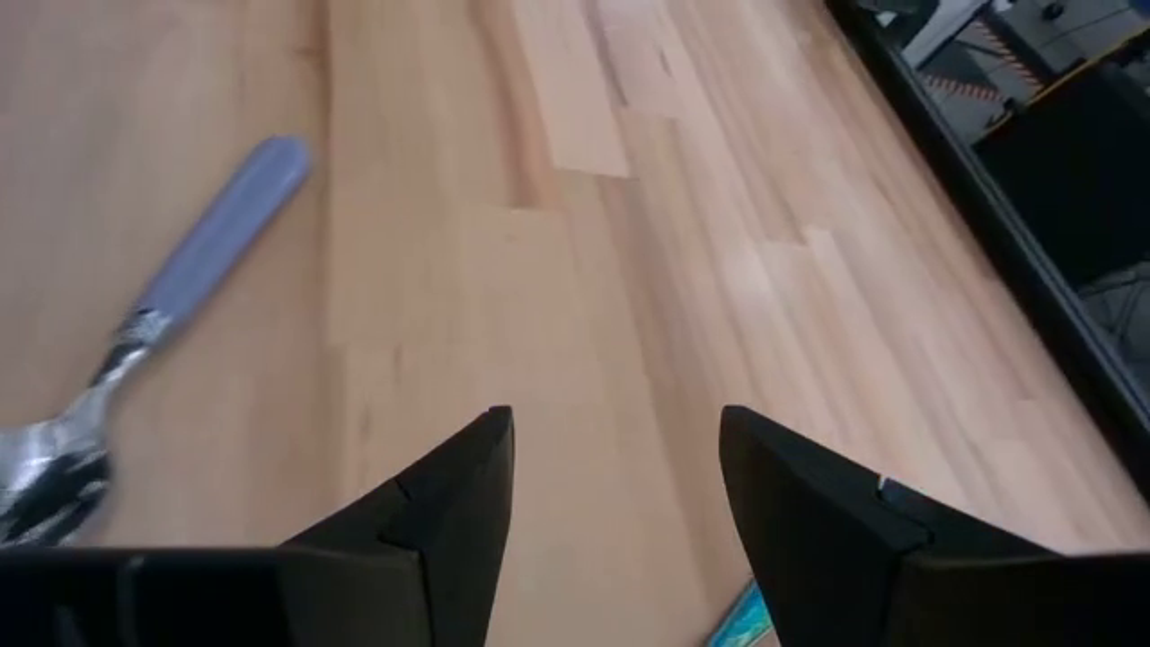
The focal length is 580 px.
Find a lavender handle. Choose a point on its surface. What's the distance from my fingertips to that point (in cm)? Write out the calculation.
Where the fingertips would meet: pixel (627, 426), depth: about 10.9 cm
Lavender handle: pixel (265, 182), depth: about 19.8 cm
Ahead = object depth - fingertip depth = 19.8 - 10.9 = 8.9 cm
Right of the fingertips: about -11.6 cm
Down from the fingertips: about -6.8 cm
Distance = sqrt(ahead^2 + right^2 + down^2) = sqrt(8.9^2 + (-11.6)^2 + (-6.8)^2) = 16.1 cm
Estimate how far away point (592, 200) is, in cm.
25.9
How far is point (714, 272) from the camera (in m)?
0.264
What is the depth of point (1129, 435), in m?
0.304
